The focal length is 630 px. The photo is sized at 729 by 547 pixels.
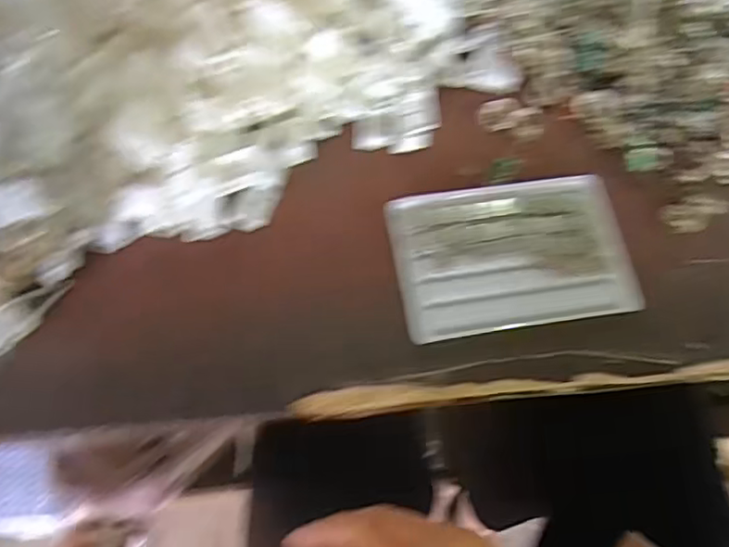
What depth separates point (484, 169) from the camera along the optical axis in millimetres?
395

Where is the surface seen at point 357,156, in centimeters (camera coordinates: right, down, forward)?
(-0.5, -7.6, 40.6)

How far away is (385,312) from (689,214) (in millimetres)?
198

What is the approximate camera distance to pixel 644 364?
0.350 meters

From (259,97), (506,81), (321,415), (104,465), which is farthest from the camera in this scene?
(104,465)

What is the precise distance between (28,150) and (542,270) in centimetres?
28.0

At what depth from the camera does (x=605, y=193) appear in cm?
38.6

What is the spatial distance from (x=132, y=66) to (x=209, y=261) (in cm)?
11.6

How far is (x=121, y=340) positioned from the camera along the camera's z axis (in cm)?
35.8

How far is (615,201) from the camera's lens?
0.400m

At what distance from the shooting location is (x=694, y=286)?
0.371 meters

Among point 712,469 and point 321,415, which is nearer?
point 321,415

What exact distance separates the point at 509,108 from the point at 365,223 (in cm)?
12.9

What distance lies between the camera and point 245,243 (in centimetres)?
38.2

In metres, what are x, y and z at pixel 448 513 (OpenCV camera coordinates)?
(0.109, 0.310, 0.807)

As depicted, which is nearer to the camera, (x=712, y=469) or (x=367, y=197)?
(x=367, y=197)

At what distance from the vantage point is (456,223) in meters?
0.381

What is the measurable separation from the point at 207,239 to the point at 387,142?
0.421 ft

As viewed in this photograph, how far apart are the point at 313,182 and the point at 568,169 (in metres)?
0.163

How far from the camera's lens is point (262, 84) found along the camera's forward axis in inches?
14.80

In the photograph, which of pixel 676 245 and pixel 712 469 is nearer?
pixel 676 245

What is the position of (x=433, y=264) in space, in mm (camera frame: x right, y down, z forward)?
(41, -5, 369)

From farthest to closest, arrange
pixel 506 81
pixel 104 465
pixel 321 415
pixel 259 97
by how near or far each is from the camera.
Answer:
pixel 104 465 > pixel 506 81 > pixel 259 97 > pixel 321 415
